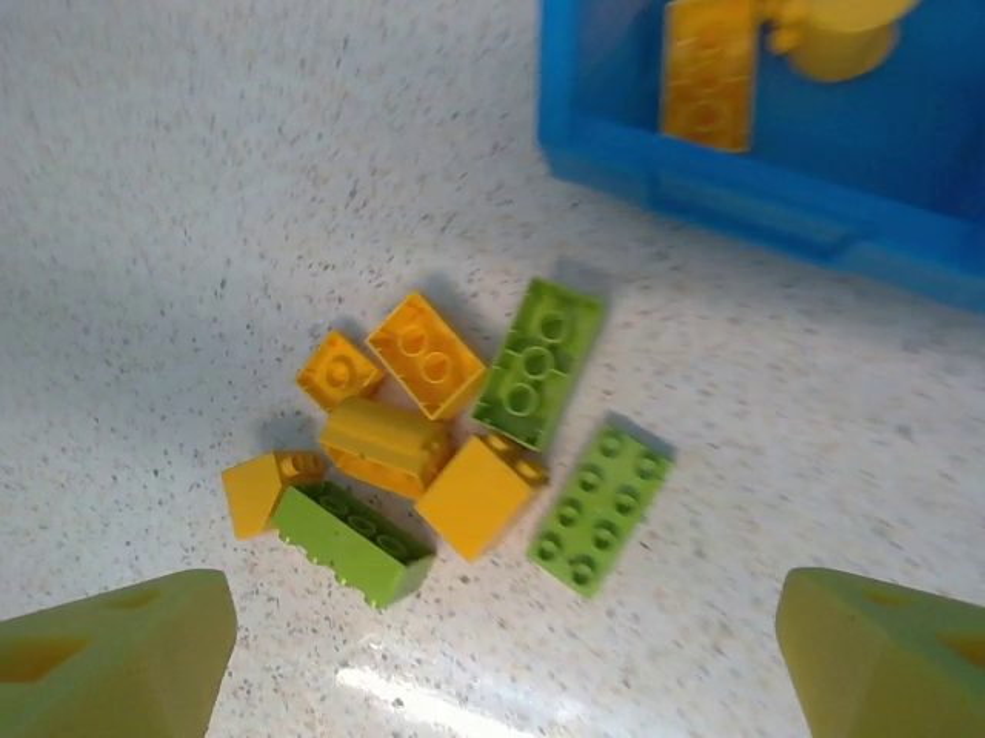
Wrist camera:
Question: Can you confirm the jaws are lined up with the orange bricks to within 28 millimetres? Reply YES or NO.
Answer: NO.

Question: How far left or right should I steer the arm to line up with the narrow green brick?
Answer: 58 millimetres left.

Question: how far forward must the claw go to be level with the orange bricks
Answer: 163 millimetres.

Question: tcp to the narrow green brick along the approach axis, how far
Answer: 119 millimetres.

